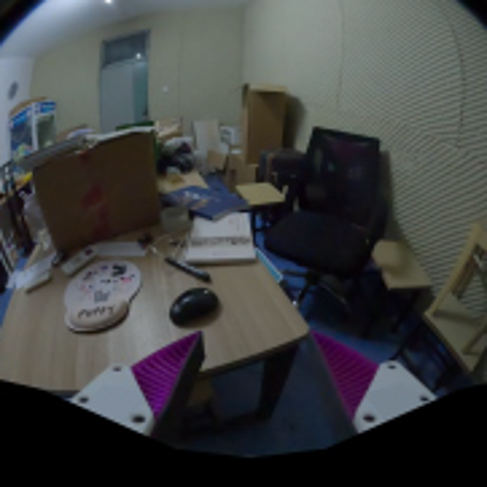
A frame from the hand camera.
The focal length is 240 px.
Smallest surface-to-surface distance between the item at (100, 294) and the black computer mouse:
10 centimetres
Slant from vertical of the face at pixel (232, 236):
89°
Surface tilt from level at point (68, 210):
88°
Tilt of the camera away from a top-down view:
56°
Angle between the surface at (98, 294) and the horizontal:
2°
